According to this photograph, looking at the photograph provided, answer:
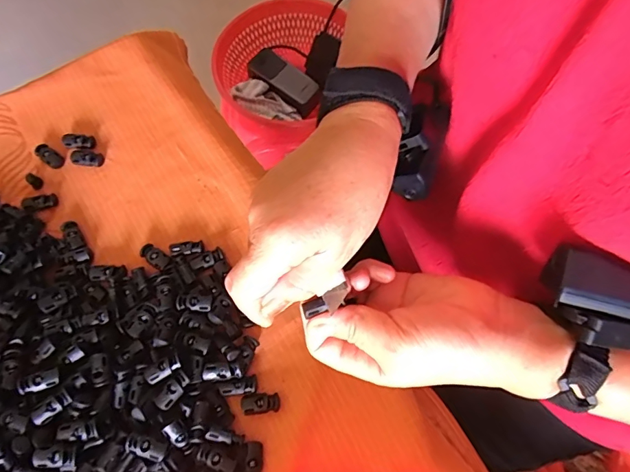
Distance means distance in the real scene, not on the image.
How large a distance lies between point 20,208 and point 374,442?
1.145 feet

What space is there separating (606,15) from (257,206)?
18.8 cm

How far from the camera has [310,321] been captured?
0.917 ft

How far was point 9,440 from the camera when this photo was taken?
30.0 cm

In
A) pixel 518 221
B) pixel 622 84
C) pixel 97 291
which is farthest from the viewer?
pixel 97 291

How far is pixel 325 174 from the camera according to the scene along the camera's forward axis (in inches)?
10.04

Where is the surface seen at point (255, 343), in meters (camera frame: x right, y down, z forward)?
(-0.045, 0.081, 0.339)

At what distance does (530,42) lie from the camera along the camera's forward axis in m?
0.24

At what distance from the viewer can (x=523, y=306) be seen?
0.907 feet

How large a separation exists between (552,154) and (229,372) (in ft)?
0.82

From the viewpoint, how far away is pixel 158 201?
1.287ft

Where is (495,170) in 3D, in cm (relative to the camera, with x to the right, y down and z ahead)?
(11.4, -4.2, 28.3)

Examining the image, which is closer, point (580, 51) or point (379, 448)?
point (580, 51)

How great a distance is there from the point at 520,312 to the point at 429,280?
0.194 ft

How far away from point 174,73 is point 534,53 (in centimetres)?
34.2

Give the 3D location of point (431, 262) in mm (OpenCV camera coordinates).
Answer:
(95, 21, 364)

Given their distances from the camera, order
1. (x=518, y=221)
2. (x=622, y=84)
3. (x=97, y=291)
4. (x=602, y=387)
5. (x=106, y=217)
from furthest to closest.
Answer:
(x=106, y=217) > (x=97, y=291) > (x=518, y=221) > (x=602, y=387) > (x=622, y=84)

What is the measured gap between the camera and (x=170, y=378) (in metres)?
0.31

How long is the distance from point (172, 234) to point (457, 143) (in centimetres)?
24.0

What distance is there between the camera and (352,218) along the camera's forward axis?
25.4 cm

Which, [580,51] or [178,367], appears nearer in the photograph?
[580,51]

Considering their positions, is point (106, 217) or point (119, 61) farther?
point (119, 61)

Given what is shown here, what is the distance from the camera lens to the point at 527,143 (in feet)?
0.85
